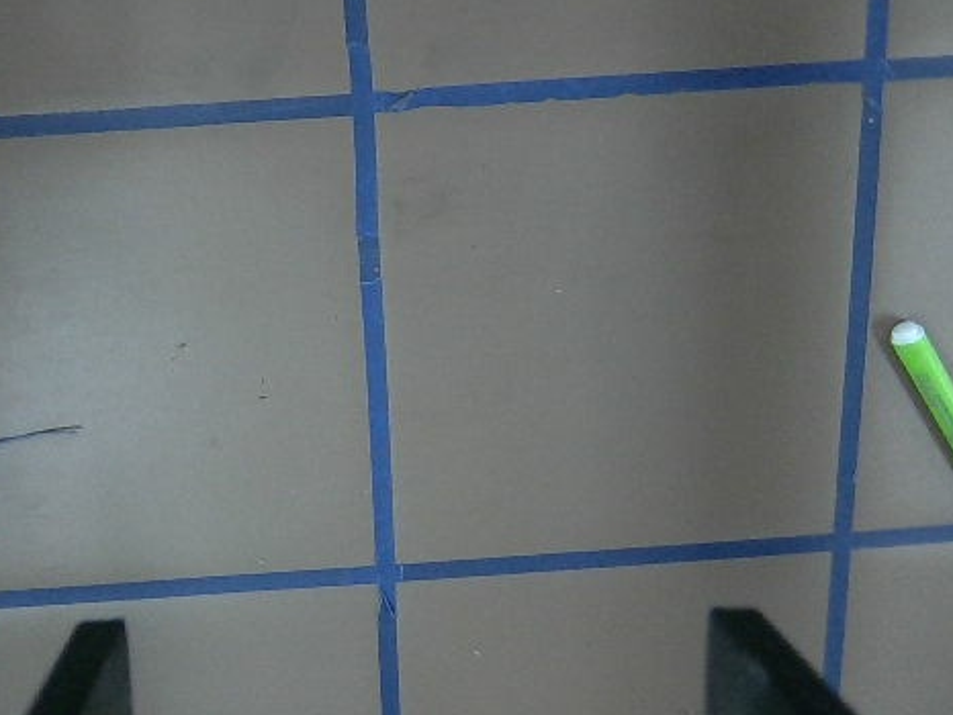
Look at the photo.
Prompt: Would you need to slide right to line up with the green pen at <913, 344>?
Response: Yes

